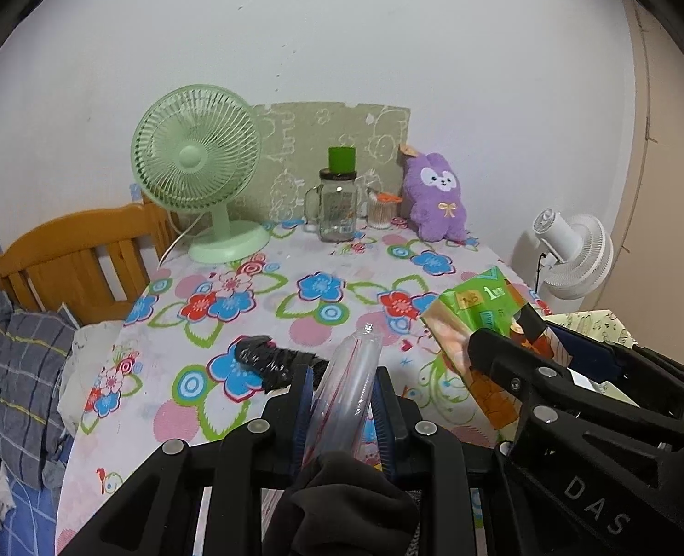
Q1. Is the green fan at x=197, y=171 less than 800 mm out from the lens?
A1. Yes.

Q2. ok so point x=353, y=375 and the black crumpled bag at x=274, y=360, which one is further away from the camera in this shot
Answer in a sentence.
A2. For point x=353, y=375 versus the black crumpled bag at x=274, y=360, the deeper object is the black crumpled bag at x=274, y=360.

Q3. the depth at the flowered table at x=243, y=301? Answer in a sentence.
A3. The flowered table at x=243, y=301 appears at a camera distance of 407 mm.

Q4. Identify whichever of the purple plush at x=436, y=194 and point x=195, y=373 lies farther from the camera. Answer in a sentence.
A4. Of the purple plush at x=436, y=194 and point x=195, y=373, the more remote from the camera is the purple plush at x=436, y=194.

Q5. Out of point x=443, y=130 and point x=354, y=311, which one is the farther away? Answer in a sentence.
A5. Ranking point x=443, y=130 and point x=354, y=311 by depth, the farther comes out as point x=443, y=130.

